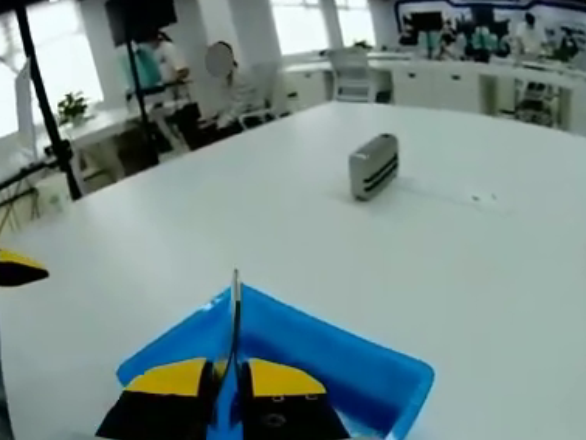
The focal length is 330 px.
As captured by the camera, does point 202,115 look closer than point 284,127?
No

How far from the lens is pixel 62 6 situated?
2660 millimetres

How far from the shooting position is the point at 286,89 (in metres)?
3.344

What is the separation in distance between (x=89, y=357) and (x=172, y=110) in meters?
2.002

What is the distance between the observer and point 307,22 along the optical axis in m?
4.915

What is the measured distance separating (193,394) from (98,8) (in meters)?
4.665

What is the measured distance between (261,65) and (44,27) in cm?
293.8

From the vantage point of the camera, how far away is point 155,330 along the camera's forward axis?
279mm

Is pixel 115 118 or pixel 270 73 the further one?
pixel 270 73

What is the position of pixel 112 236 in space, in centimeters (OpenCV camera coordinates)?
(-27.6, 2.8, 45.2)

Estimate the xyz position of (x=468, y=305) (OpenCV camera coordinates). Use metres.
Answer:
(0.165, 0.079, 0.265)

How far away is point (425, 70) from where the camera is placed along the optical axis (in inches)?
86.82

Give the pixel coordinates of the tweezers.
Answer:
(234,316)

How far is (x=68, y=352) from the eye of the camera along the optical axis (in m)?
0.248

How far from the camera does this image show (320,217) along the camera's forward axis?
1.433 feet

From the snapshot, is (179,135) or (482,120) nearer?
(482,120)

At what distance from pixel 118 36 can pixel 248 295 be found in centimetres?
197.3

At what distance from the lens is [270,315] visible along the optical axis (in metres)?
0.234
